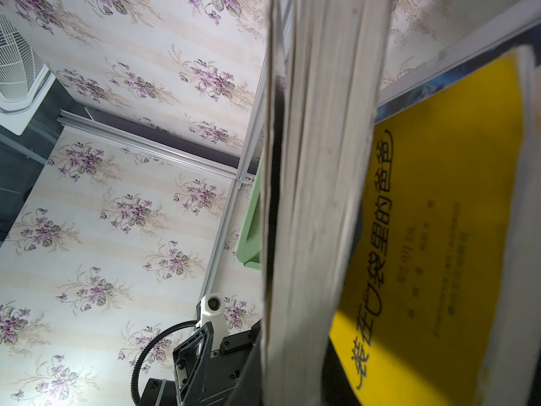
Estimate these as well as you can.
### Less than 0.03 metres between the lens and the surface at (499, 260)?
no

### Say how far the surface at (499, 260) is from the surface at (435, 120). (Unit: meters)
0.057 metres

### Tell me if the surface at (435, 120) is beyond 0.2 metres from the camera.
no

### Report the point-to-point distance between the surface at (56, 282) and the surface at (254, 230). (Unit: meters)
0.740 metres

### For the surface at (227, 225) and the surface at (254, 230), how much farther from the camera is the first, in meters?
0.531 metres

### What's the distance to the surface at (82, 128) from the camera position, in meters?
0.761 metres

